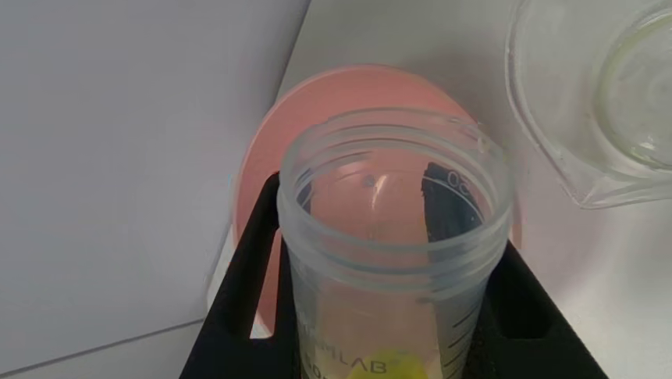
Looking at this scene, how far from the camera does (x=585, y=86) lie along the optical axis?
235 mm

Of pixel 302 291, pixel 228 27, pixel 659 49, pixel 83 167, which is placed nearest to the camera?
pixel 302 291

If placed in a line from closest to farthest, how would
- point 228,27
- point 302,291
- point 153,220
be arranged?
point 302,291, point 228,27, point 153,220

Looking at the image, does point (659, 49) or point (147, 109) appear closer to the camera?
point (659, 49)

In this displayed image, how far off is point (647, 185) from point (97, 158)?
0.28 m

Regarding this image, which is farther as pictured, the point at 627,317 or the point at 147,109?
the point at 147,109

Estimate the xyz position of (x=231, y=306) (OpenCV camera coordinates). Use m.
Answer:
(-0.018, 0.020, 0.084)

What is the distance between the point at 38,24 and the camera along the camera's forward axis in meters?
0.22

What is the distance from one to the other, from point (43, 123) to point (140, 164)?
0.06m

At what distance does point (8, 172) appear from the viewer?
24.1 centimetres

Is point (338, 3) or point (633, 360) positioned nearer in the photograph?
point (633, 360)

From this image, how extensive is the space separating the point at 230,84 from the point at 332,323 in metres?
0.26

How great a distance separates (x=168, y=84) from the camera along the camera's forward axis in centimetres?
28.4

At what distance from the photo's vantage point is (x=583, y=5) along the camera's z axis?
9.34 inches

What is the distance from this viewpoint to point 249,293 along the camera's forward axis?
0.09m

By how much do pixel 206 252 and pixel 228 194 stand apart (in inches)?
1.99

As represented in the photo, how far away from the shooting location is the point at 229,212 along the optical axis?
37.5 cm

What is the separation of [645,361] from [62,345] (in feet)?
1.09

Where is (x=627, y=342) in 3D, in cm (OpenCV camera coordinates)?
(13.4, 7.1, 23.2)

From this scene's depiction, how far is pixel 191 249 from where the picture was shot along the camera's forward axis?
365mm

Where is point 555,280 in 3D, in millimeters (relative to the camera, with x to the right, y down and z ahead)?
(109, 45, 252)

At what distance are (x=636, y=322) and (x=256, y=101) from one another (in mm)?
251

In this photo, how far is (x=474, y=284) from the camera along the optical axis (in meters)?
0.08
